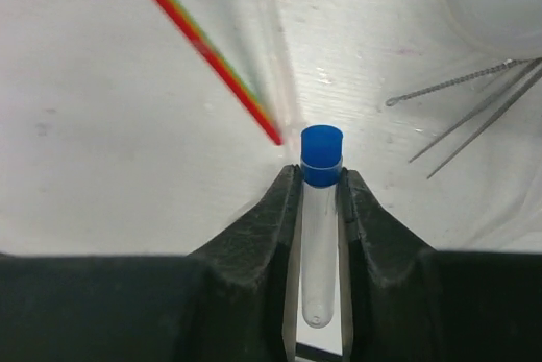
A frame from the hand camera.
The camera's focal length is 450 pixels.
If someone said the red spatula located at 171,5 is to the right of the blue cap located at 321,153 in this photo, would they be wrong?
yes
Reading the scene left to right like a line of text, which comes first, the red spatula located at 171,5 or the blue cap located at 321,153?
the red spatula
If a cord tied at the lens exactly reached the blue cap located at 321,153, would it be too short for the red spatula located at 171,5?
yes
